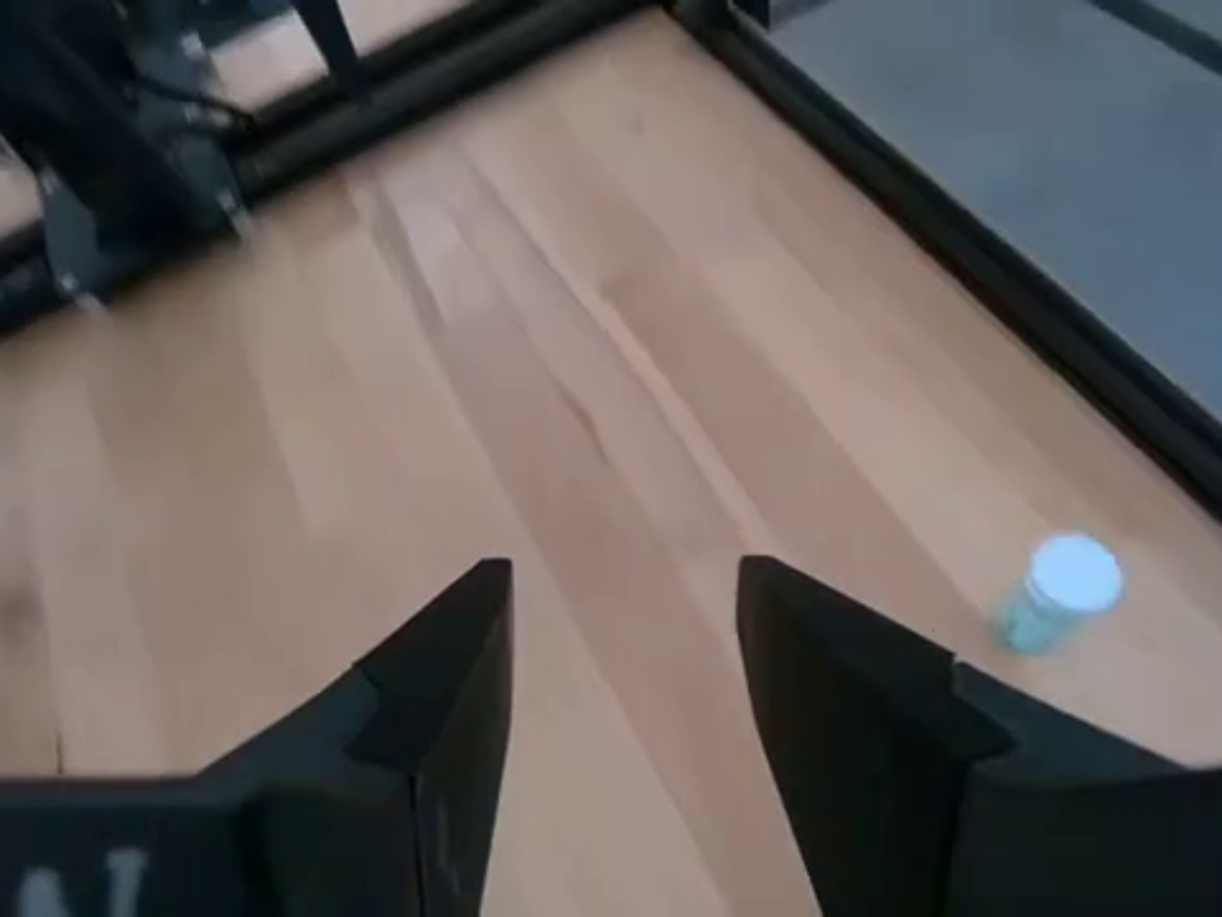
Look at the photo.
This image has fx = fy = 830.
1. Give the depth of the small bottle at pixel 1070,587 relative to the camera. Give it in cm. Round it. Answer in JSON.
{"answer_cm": 26}
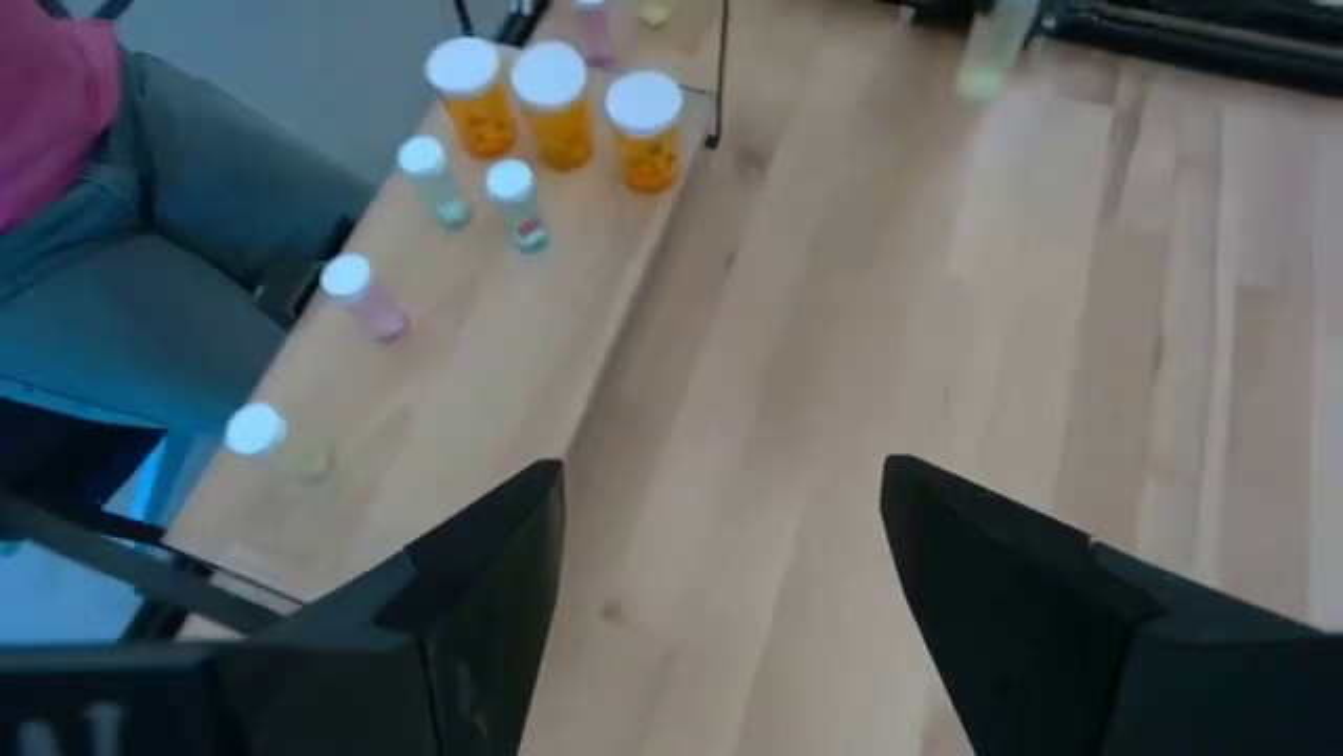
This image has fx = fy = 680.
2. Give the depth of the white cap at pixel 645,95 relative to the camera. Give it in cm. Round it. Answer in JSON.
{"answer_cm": 40}
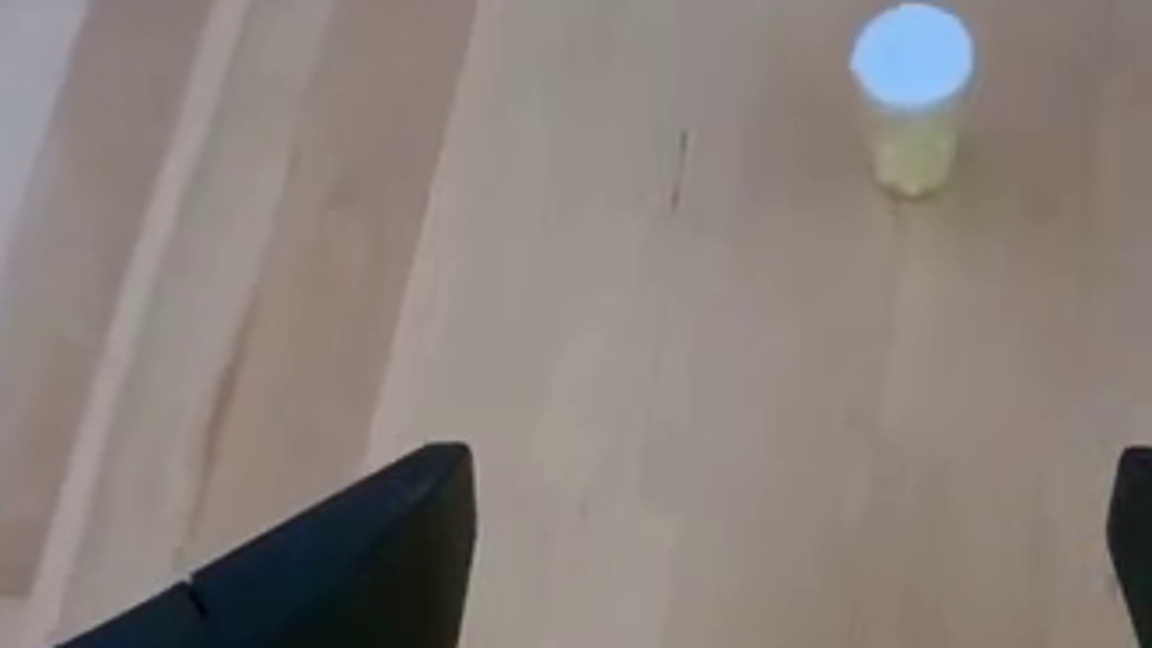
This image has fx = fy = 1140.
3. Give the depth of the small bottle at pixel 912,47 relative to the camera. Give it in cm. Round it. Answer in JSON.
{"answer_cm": 25}
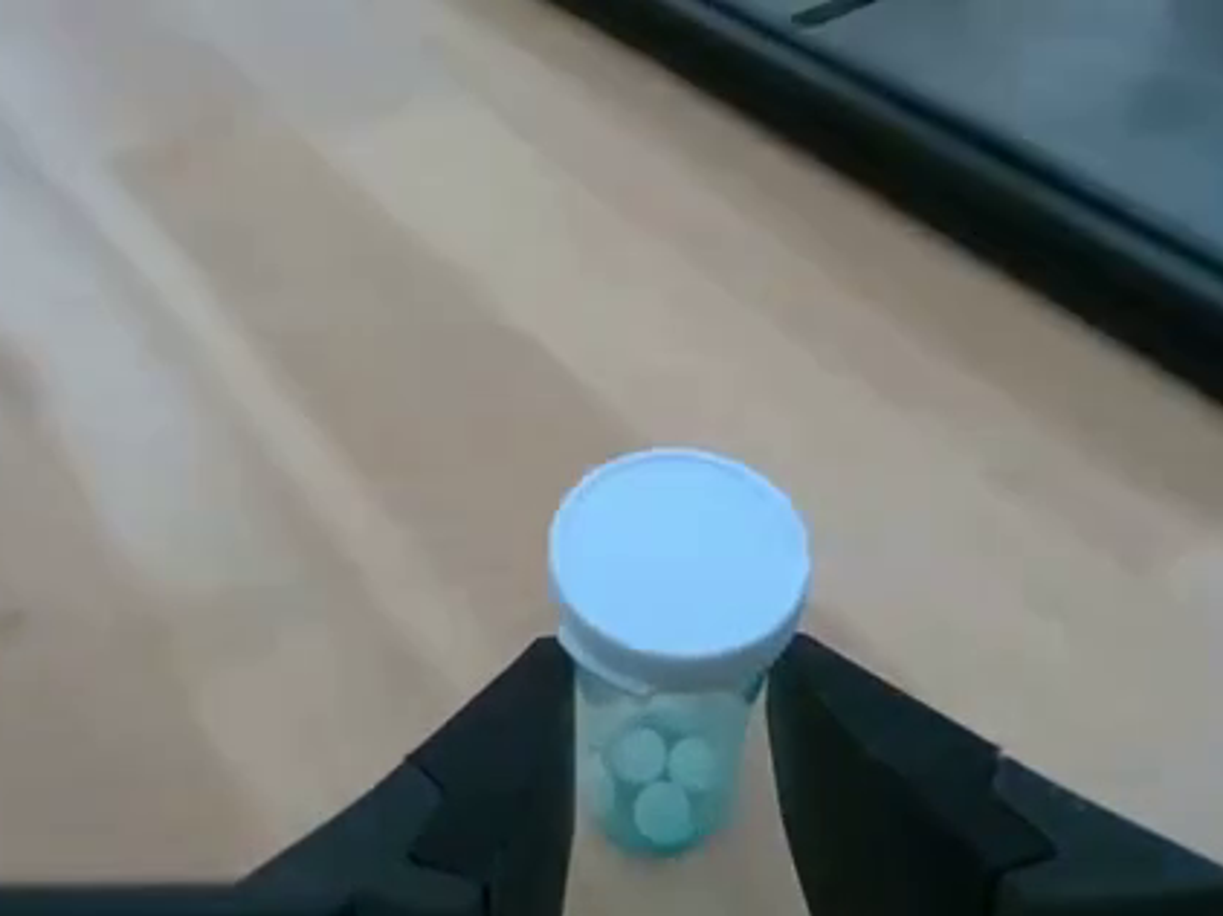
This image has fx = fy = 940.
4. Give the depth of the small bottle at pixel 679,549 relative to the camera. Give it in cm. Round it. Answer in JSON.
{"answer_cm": 9}
